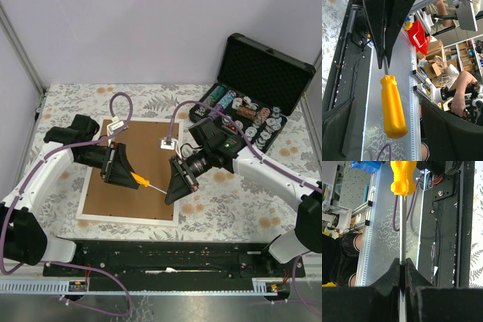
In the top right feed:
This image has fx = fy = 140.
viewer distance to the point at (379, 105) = 0.549 m
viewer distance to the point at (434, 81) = 2.958 m
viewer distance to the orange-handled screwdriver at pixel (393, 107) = 0.121 m
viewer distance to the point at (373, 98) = 0.522 m
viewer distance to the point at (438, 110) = 0.107 m
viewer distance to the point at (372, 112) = 0.500 m
